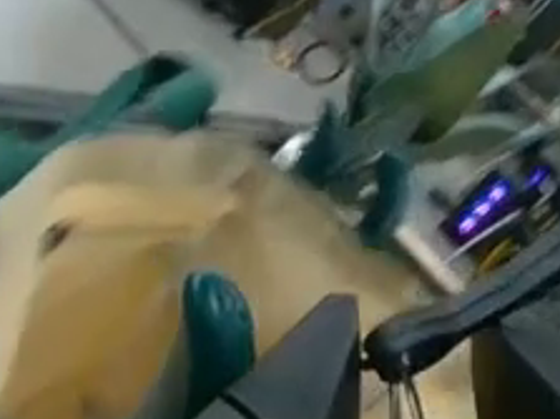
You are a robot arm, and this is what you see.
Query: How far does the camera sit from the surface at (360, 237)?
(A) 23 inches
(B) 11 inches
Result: B
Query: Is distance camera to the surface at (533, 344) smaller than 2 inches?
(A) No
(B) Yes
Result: A
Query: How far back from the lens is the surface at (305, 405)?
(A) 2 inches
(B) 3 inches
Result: B
